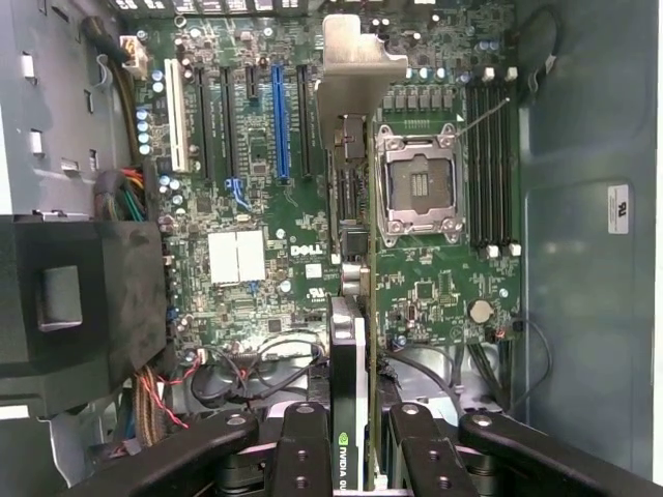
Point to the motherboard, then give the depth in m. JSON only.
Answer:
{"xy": [260, 260], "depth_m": 0.338}

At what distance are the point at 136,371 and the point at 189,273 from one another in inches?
3.82

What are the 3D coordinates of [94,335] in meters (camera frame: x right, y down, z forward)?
(-0.127, 0.044, 0.217)

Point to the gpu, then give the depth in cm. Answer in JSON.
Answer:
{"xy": [351, 343], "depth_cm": 13.1}

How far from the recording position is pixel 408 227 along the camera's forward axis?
35.0 centimetres

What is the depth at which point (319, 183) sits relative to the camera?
343 millimetres

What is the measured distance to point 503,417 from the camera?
0.10 m

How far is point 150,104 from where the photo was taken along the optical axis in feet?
1.07

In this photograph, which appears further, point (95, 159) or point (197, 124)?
point (197, 124)

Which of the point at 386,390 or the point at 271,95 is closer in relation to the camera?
the point at 386,390

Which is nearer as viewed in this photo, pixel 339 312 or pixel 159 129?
pixel 339 312

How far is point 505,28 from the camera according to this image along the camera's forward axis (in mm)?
348

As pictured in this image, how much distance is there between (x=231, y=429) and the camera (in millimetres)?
94

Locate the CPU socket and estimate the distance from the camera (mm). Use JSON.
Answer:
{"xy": [420, 185], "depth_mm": 349}

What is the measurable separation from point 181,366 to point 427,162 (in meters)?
0.27

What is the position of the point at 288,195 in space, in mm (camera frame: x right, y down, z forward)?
(-35, -49, 342)

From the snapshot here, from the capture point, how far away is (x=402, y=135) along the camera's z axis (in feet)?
1.13

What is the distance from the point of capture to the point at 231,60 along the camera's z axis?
330 millimetres

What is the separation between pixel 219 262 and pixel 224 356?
0.261 ft

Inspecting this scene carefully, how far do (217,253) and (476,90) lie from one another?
0.846ft
